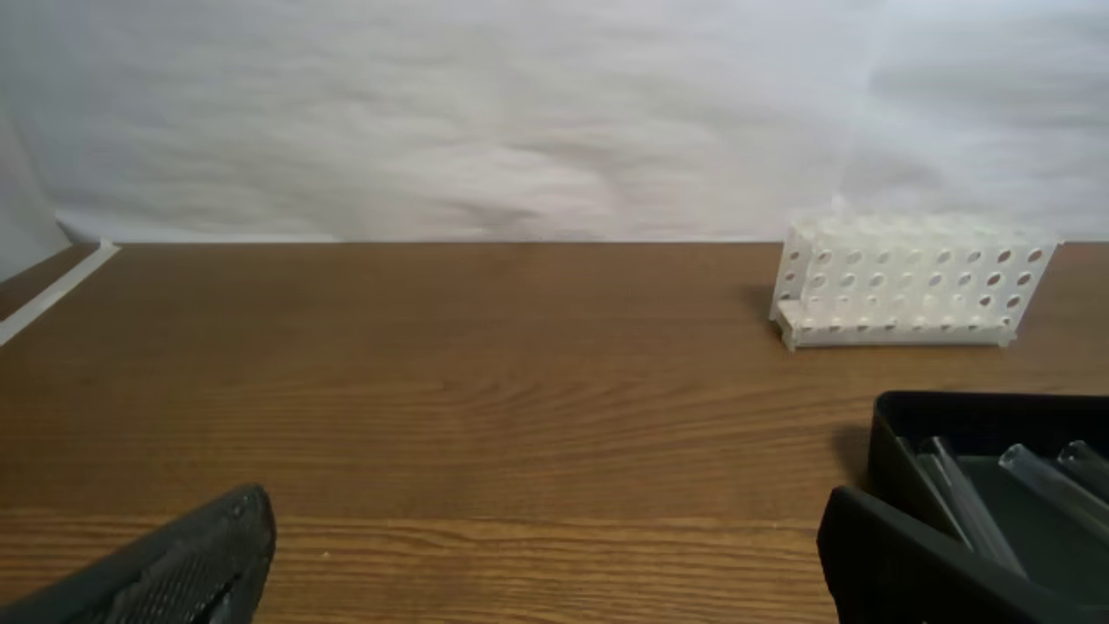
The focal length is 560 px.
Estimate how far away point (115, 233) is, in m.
0.671
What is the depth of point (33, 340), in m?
0.480
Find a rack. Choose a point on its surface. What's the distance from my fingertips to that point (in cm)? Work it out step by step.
Where the fingertips would meet: at (543, 521), depth ≈ 9.6 cm
Rack: at (908, 281), depth ≈ 42.8 cm
Ahead = object depth - fingertip depth = 42.8 - 9.6 = 33.2 cm
Right of the fingertips ≈ 28.1 cm
Down from the fingertips ≈ -6.0 cm
Distance = √(ahead² + right² + down²) = √(33.2² + 28.1² + (-6.0)²) = 43.9 cm
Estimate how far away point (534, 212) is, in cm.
63.3
